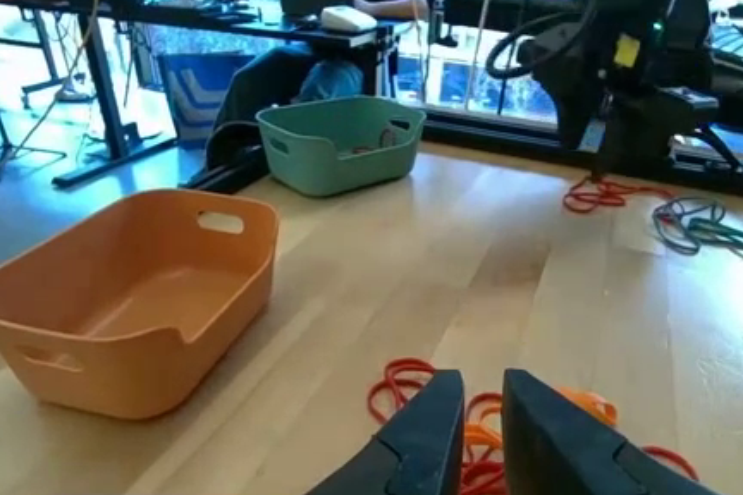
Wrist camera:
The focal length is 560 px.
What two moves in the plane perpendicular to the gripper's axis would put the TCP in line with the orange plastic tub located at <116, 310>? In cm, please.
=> left 19.8 centimetres, down 6.6 centimetres
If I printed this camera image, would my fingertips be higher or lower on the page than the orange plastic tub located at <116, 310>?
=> lower
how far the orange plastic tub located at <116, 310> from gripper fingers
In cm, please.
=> roughly 30.1 centimetres
